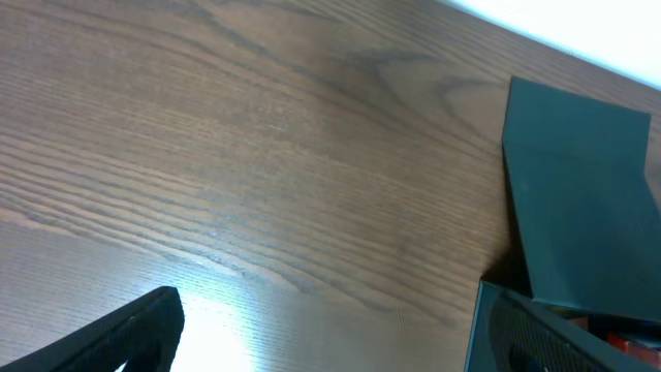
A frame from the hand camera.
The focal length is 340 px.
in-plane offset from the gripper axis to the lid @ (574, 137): 11.7 inches right, 2.1 inches down
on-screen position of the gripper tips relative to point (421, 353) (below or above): above
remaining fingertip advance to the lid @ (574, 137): 12.7 inches
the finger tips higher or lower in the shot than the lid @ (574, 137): lower
